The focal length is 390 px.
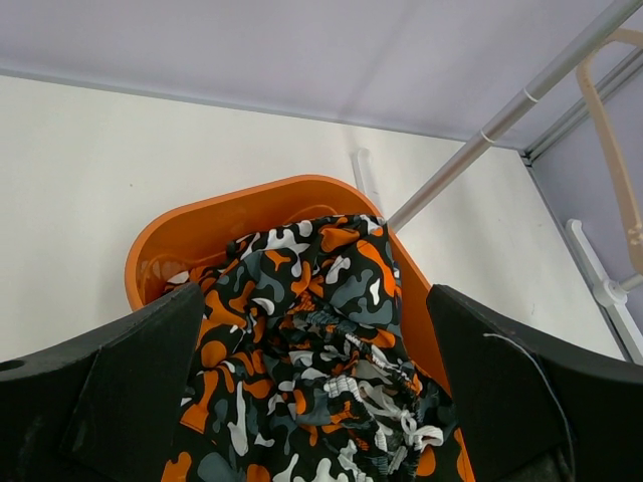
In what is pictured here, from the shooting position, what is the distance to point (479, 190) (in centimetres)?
81.0

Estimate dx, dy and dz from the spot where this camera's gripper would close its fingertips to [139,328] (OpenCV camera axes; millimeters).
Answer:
(-44, 2, -52)

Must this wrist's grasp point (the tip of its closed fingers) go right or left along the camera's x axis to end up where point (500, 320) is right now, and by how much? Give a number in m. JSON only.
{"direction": "right", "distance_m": 0.050}

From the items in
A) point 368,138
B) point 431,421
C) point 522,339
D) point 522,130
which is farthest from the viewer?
point 522,130

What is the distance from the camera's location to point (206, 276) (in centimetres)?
43.5

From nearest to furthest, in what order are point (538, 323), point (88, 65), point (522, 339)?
point (522, 339), point (88, 65), point (538, 323)

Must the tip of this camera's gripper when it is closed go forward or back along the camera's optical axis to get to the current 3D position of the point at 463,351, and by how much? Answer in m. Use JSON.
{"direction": "back", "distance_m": 0.033}

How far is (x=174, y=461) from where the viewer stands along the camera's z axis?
24.3cm

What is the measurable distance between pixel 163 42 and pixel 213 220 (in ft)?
1.19

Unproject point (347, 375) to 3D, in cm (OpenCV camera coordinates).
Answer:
(2.0, 10.8, 32.4)

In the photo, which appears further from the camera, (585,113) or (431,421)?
(585,113)

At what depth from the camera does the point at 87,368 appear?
0.07m

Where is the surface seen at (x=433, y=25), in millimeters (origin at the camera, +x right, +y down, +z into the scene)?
(182, -360, 638)

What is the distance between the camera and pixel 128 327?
98 millimetres

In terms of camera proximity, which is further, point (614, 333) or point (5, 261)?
point (614, 333)

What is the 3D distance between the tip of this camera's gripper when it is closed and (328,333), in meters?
0.24

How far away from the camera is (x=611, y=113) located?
0.81 m

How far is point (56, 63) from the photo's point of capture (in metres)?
0.59

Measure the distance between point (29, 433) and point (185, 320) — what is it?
6.7 centimetres

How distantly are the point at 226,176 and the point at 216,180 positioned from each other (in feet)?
0.06

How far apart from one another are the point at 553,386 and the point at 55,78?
0.76 metres

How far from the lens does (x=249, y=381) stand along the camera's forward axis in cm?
36.0

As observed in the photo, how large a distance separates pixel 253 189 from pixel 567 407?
0.36m

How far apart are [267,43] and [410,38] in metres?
0.24

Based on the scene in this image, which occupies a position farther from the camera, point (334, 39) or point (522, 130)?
point (522, 130)

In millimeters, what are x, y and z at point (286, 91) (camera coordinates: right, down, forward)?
(-66, -278, 709)

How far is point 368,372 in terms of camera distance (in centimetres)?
36.2
